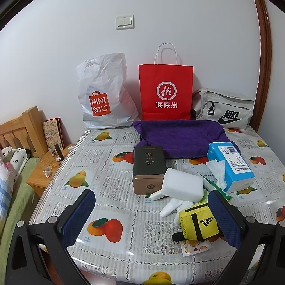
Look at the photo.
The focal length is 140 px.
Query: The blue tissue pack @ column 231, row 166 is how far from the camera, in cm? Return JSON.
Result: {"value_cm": 29.2}
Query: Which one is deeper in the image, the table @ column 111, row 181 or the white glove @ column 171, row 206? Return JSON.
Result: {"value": "table"}
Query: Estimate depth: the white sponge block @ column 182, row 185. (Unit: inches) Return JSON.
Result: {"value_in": 9.5}
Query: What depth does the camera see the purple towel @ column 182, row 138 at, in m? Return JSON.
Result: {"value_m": 0.506}
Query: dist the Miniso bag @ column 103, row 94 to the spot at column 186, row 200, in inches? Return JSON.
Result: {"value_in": 18.1}
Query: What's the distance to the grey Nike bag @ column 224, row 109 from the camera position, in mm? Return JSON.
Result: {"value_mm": 533}
